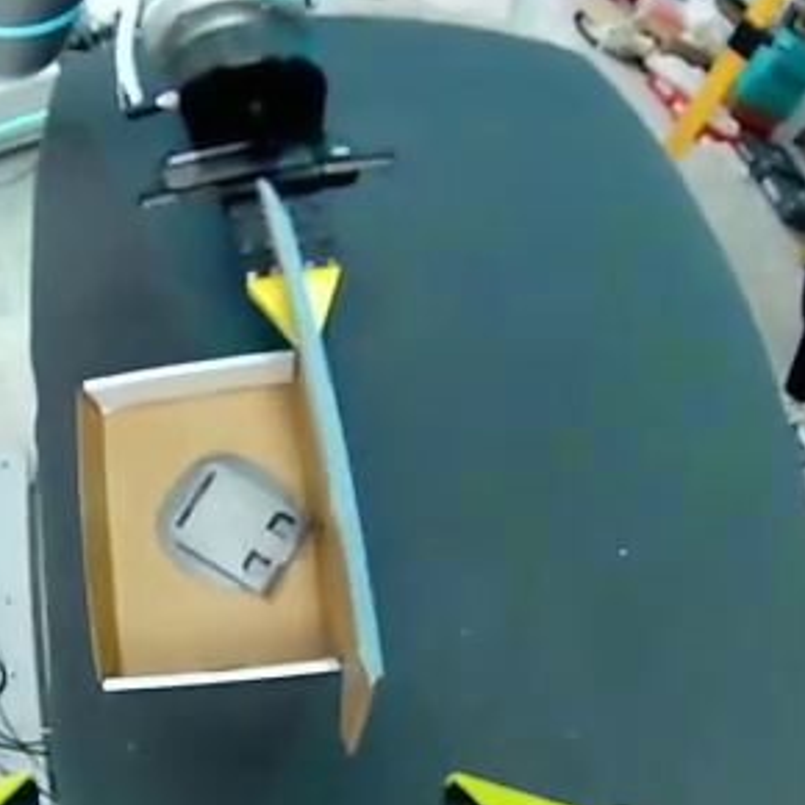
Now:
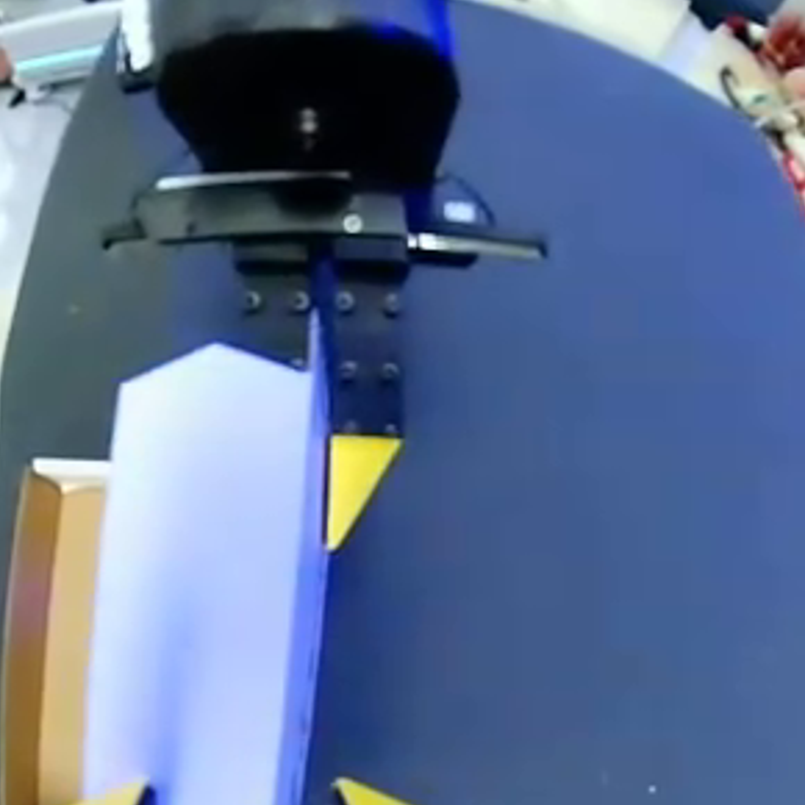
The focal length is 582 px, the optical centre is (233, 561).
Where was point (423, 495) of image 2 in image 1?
[367, 360]
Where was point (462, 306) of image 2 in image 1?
[363, 233]
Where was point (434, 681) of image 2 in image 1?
[415, 486]
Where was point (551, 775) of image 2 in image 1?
[534, 547]
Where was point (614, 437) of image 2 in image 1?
[501, 295]
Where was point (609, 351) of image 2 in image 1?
[482, 239]
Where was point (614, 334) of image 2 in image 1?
[483, 228]
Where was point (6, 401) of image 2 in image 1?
[40, 365]
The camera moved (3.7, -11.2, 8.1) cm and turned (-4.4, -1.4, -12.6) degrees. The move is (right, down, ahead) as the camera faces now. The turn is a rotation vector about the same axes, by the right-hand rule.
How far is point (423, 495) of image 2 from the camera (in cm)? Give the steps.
Match in image 1: (367, 360)
Lens distortion: too large to triangulate
Depth by eye: about 29.6 cm
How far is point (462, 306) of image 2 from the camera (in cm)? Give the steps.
Match in image 1: (363, 233)
Lens distortion: too large to triangulate
Depth by eye: about 30.2 cm
